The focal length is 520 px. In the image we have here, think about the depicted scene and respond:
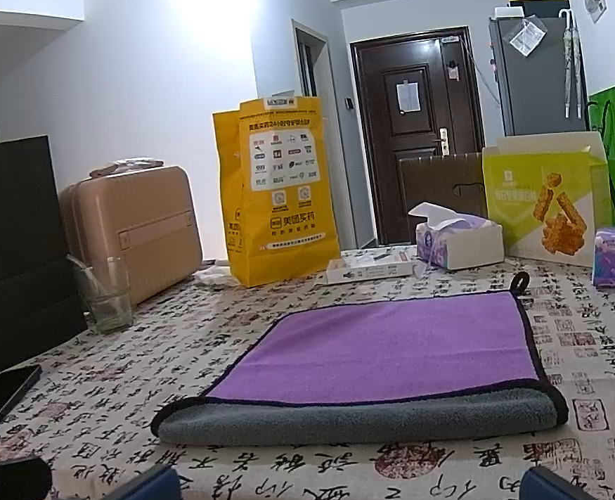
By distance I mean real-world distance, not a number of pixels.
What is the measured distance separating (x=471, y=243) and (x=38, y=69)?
412.3cm

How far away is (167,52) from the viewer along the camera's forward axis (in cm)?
333.9

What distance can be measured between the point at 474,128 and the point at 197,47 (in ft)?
9.371

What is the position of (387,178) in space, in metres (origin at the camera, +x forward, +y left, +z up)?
(5.249, -0.797, 0.739)

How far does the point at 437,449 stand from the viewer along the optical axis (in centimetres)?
30.8

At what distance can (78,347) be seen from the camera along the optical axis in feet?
2.318

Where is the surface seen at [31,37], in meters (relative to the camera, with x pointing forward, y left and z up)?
(3.663, 2.285, 1.854)

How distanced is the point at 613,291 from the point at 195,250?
0.803 m

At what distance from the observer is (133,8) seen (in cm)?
337.7

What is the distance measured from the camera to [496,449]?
296 millimetres

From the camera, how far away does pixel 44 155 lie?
2.456ft

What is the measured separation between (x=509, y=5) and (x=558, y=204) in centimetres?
312.0

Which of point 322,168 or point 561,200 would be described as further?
point 322,168

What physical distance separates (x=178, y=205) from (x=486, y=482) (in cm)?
88.6

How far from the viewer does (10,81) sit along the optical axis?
3.821 m

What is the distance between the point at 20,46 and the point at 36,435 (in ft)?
14.519

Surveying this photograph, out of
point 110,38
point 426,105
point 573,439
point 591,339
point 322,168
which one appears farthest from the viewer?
point 426,105

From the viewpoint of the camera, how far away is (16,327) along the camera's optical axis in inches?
26.90

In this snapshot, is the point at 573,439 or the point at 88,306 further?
the point at 88,306

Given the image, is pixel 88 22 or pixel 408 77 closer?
pixel 88 22

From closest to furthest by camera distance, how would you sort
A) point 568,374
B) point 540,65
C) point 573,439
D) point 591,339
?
point 573,439
point 568,374
point 591,339
point 540,65

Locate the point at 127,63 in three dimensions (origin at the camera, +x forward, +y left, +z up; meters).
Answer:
(3.450, 1.290, 1.374)

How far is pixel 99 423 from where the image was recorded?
1.436 feet
